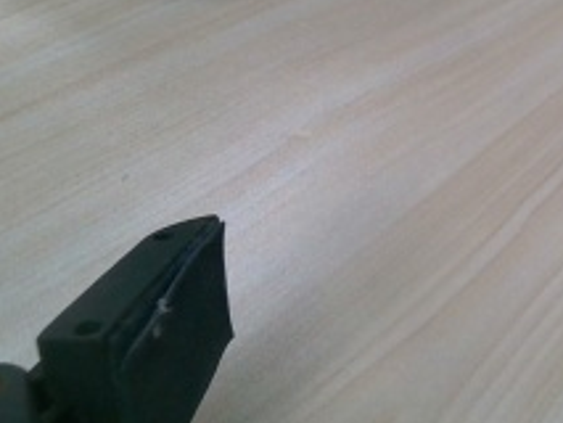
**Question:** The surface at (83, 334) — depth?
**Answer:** The surface at (83, 334) sits about 7.0 cm away.

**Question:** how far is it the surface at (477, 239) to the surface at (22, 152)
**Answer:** 12.7 cm

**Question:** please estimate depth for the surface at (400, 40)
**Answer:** Maybe 19.9 cm.

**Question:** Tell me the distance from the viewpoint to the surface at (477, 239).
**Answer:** It's 17.0 cm away.

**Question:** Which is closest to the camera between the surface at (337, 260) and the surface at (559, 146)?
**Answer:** The surface at (337, 260) is closest.

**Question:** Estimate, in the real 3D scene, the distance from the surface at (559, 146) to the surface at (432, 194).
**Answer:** Best guess: 5.9 cm.

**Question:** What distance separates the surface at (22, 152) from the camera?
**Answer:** Somewhere near 15.7 cm.

